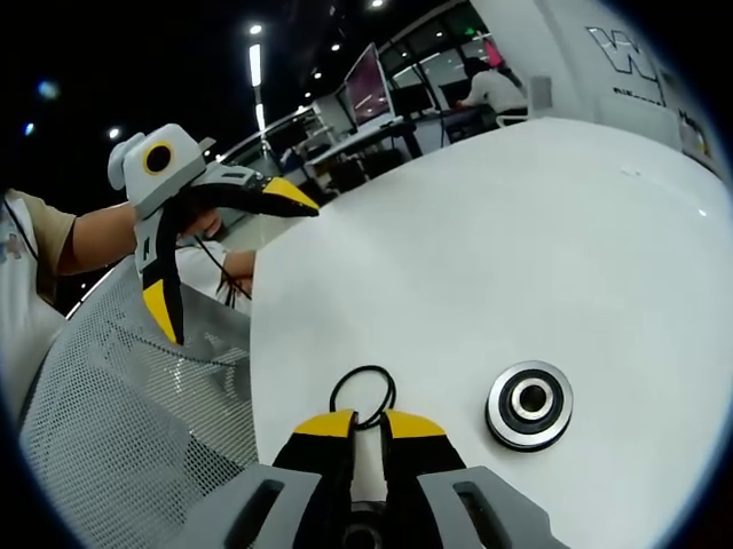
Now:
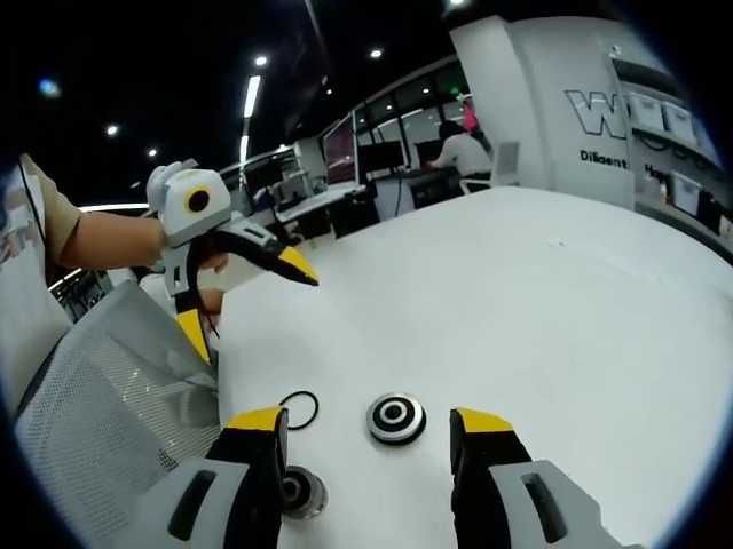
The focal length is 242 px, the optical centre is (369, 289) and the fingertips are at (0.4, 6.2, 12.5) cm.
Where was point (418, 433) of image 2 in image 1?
[559, 435]
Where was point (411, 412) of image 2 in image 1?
[559, 400]
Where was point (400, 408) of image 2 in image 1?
[544, 393]
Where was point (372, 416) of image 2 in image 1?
[498, 404]
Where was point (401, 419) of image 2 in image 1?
[544, 412]
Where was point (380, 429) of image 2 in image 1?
[509, 427]
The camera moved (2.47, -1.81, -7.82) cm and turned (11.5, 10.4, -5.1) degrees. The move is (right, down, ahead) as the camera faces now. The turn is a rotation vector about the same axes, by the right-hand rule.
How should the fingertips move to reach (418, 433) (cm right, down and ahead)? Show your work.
Match in image 1: (559, 435)
Lens distortion: too large to triangulate
Depth: about 14.9 cm
Right of the camera: about 3.5 cm
Down from the camera: about 10.3 cm
Offset = (right, down, depth) - fingertips = (3.5, 10.3, 14.9) - (0.4, 6.2, 12.5) = (3.1, 4.1, 2.4) cm
Between the fingers? no
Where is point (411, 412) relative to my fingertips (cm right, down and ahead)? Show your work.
Match in image 1: (559, 400)
Lens distortion: too large to triangulate
Depth: about 15.5 cm
Right of the camera: about 3.0 cm
Down from the camera: about 8.7 cm
Offset = (right, down, depth) - fingertips = (3.0, 8.7, 15.5) - (0.4, 6.2, 12.5) = (2.6, 2.5, 3.0) cm
Between the fingers? no
